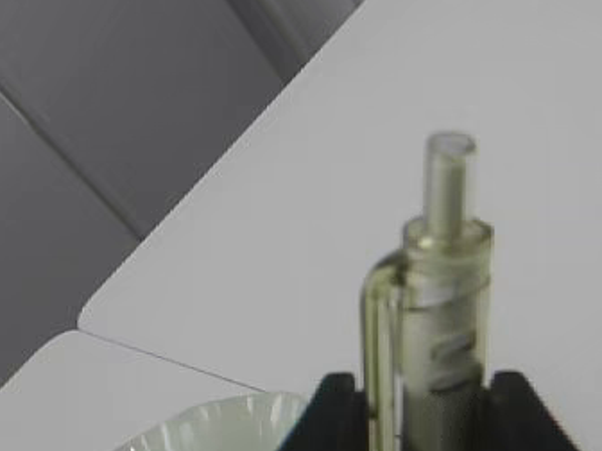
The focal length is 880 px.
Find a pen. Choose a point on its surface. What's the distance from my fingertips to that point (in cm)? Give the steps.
Where the fingertips would meet: pixel (418, 399), depth ≈ 12.1 cm
Pen: pixel (425, 294), depth ≈ 10.0 cm
Forward = object depth - fingertip depth = 10.0 - 12.1 = -2.1 cm
Right of the fingertips ≈ 0.1 cm
Down from the fingertips ≈ -1.6 cm
Total distance = √(forward² + right² + down²) = √((-2.1)² + 0.1² + (-1.6)²) = 2.6 cm
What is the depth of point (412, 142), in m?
0.623
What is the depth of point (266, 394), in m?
0.395
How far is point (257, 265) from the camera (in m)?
0.609
